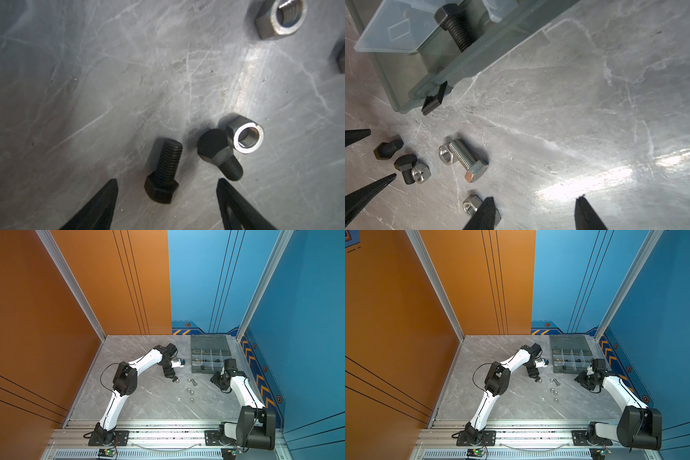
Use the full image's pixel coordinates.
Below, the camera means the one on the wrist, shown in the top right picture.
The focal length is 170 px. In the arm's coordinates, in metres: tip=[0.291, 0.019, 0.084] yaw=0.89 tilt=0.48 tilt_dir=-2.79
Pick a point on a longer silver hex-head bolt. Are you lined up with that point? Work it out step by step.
Longer silver hex-head bolt: pixel (466, 158)
Where the gripper would land: (569, 149)
Offset right in the picture ≈ -0.115 m
Offset up in the picture ≈ -0.026 m
Picture right, in the arm's axes = (cos(yaw), sin(yaw)) = (cos(0.89), sin(0.89)) = (0.629, 0.777)
Picture up, in the arm's axes = (-sin(yaw), cos(yaw)) = (-0.777, 0.629)
Move = offset right × picture right + offset up × picture up = -0.115 × (0.629, 0.777) + (-0.026) × (-0.777, 0.629) = (-0.052, -0.106) m
Target = tip + move = (0.291, 0.019) + (-0.052, -0.106) = (0.239, -0.087) m
Length of the move = √((-0.052)² + (-0.106)²) = 0.118 m
Lined up (within 0.02 m)? 0.118 ≥ 0.02, so no
